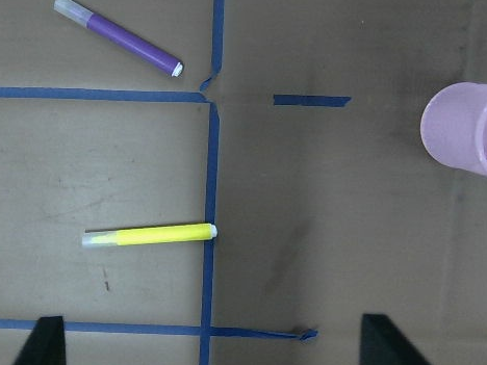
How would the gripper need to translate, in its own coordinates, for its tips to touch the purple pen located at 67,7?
116 millimeters to the left, 157 millimeters up and 309 millimeters forward.

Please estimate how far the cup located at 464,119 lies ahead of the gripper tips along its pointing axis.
Approximately 234 millimeters.

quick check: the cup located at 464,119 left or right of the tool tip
Right.

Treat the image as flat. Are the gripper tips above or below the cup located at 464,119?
Below.

